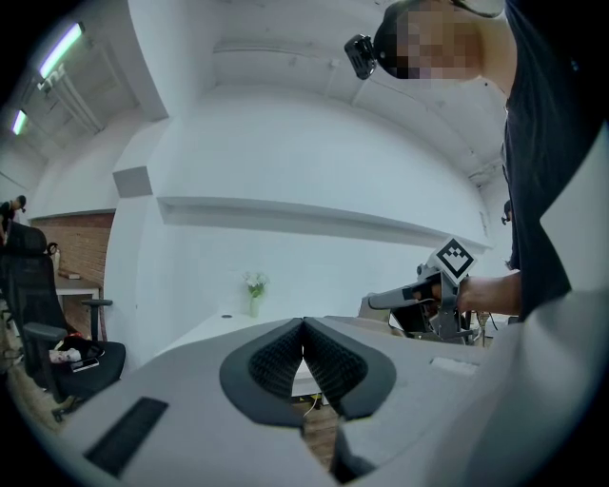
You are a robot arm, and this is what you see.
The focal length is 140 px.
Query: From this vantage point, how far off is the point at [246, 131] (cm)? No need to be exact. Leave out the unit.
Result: 96
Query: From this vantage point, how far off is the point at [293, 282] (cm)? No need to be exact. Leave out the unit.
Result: 99
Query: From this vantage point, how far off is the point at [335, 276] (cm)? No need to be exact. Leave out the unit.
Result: 106
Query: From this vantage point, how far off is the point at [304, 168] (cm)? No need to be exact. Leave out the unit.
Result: 99
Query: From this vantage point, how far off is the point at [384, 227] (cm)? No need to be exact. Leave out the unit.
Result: 124
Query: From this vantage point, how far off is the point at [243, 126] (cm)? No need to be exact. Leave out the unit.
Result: 96
